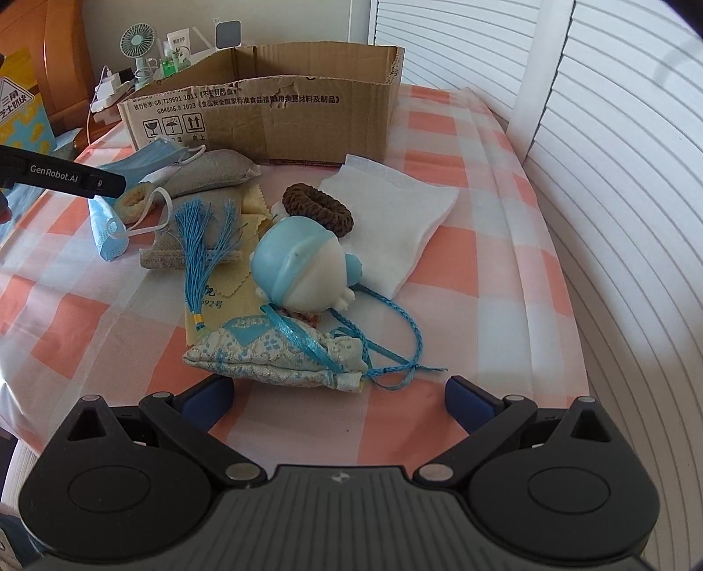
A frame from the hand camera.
Q1. Need depth of the blue tassel seen at column 200, row 246 from the camera. Measure in cm. Number only.
A1. 18.5

Q2. Does the white cloth seen at column 395, row 219 appear deeper in the image than the patterned sachet seen at column 281, row 356? Return a boolean.
A2. true

Q3. In terms of distance to the camera, which is greater: the blue-white plush seen at column 303, row 268 or the surface at column 482, row 45?
A3. surface at column 482, row 45

Q4. For this photo, is the open cardboard box seen at column 281, row 118 or the blue face mask seen at column 110, row 229 closer to the camera?
A4. blue face mask

Q5. Range to the surface at column 565, row 427 in cm? Number only.
A5. 6.3

Q6. So how far away from us is the surface at column 545, row 257 in this picture in cm? Number only.
A6. 21.3

Q7. Estimate the camera's range to the surface at column 343, row 151. Measure in cm. Number only.
A7. 25.0

